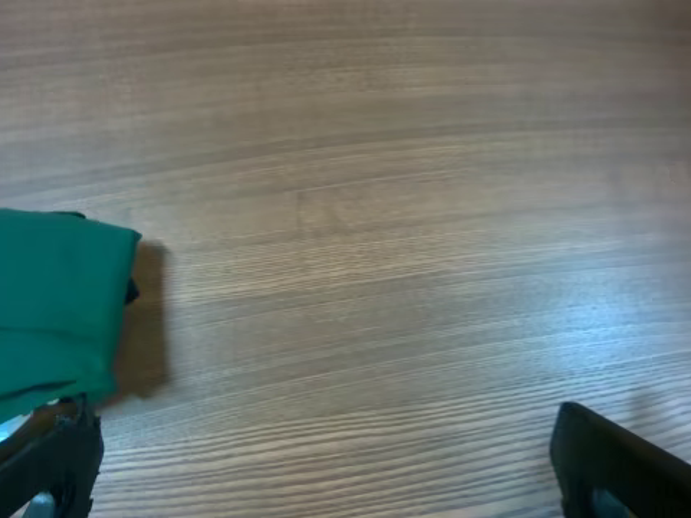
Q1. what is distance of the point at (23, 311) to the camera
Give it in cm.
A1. Around 32.4 centimeters.

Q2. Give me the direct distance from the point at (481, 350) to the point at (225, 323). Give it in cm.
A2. Around 25.1 centimeters.

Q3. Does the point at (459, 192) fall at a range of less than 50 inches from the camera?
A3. Yes.

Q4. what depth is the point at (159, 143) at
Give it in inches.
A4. Around 18.4 inches.

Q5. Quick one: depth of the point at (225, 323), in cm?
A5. Around 43.2 centimeters.

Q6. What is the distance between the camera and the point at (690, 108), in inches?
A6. Around 23.6 inches.

